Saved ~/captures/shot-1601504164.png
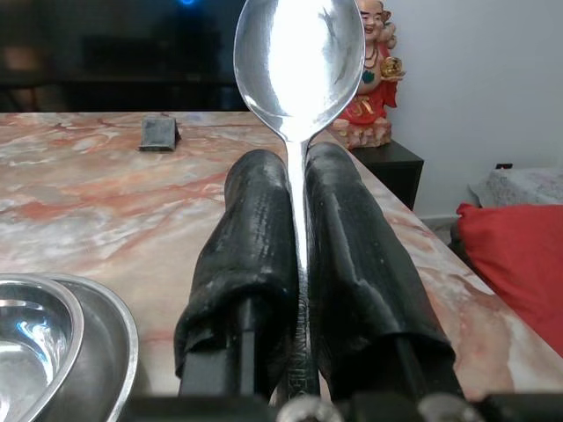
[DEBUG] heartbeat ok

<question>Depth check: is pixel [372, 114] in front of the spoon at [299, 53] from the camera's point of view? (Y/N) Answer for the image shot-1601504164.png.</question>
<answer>N</answer>
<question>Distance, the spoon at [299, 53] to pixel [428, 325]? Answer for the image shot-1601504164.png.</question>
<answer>8.7 cm</answer>
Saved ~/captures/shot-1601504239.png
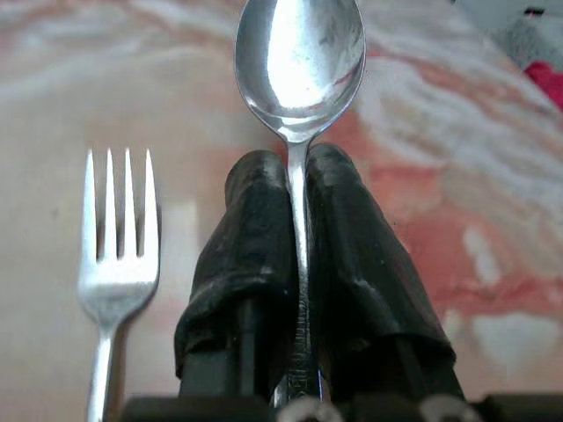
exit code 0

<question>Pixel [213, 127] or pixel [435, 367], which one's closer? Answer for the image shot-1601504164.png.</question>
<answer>Pixel [435, 367]</answer>
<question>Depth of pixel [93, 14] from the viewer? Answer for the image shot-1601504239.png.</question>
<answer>19.3 cm</answer>
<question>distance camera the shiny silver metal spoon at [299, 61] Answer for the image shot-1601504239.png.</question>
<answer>11.0 cm</answer>
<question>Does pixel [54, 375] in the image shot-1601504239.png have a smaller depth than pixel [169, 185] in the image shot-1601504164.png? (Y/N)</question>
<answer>Y</answer>
